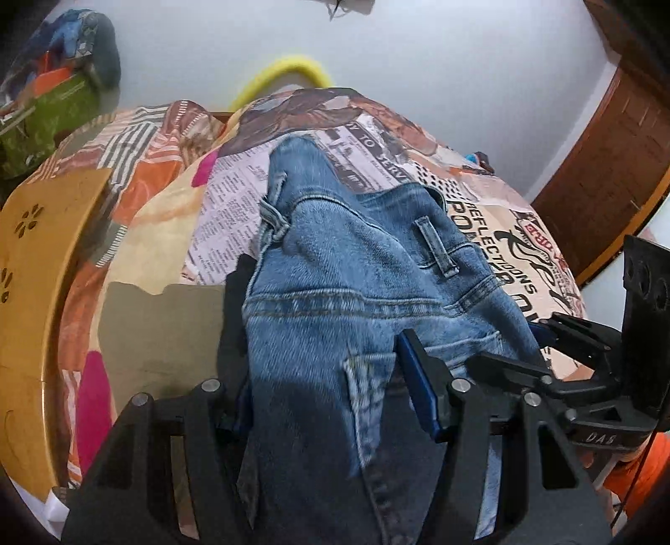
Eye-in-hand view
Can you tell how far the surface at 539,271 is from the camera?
11.6 inches.

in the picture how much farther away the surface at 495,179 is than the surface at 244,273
Just about 11.2 inches.

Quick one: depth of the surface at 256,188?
The surface at 256,188 sits about 10.9 inches away.

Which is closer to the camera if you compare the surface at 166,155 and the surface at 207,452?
The surface at 207,452 is the nearer one.

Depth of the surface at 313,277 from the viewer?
I'd estimate 3.9 inches.

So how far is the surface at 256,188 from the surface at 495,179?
Around 18.9 inches.

